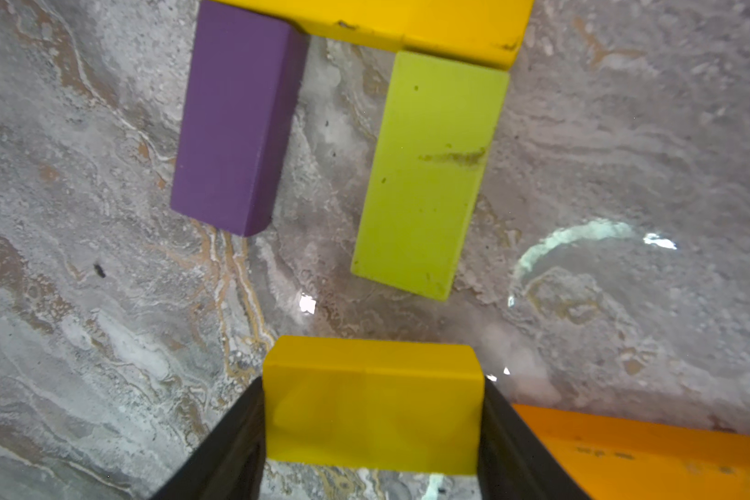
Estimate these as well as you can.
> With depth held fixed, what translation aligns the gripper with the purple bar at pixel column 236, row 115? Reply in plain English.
Needs 3.9 cm left and 7.3 cm up to point at the purple bar at pixel column 236, row 115.
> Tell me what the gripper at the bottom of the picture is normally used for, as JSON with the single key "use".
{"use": "grasping and holding objects"}
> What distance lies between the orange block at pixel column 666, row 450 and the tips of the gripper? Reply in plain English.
The orange block at pixel column 666, row 450 is 8.9 cm away.
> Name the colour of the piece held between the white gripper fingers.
Yellow, but the fingers are black.
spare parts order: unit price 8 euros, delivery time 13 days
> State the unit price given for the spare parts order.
The unit price is 8 euros.
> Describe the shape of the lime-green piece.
It is a long rectangle with straight edges.
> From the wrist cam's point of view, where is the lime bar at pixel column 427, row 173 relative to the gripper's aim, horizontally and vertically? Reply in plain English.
1.6 cm right and 6.1 cm up to line up with the lime bar at pixel column 427, row 173.
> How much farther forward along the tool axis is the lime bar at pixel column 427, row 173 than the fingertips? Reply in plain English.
About 1.9 cm.
